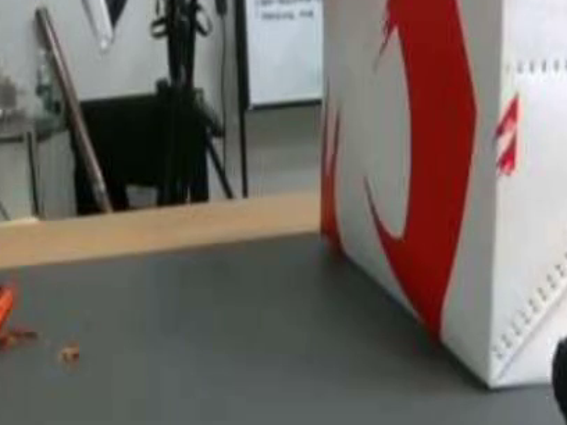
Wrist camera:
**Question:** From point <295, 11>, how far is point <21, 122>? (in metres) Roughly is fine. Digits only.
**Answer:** 1.16

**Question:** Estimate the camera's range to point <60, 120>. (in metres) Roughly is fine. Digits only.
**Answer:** 2.53

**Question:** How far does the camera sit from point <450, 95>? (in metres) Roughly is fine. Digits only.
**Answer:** 0.29

